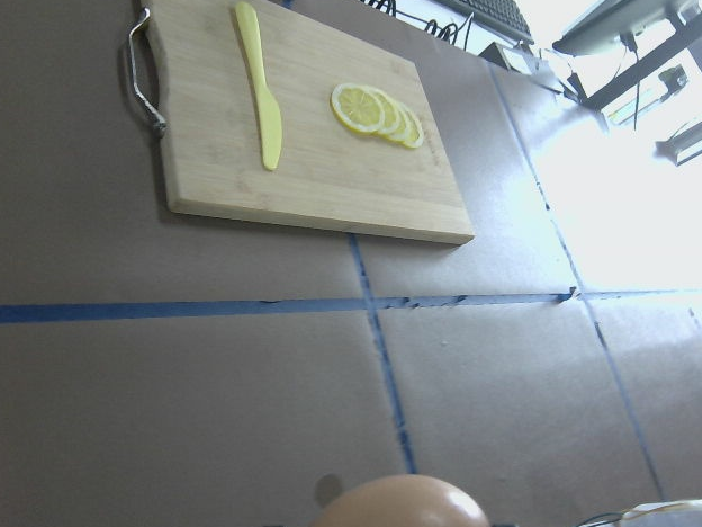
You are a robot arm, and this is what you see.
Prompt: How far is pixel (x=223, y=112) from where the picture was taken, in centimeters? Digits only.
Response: 40.5

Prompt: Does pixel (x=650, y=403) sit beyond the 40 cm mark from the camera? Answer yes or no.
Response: yes

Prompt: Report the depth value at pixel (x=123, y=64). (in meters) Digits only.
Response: 0.390

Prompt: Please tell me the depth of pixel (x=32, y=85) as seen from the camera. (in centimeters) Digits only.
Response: 33.9

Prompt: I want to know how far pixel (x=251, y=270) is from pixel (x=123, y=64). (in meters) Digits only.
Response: 0.182

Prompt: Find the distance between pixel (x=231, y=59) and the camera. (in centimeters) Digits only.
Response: 43.7

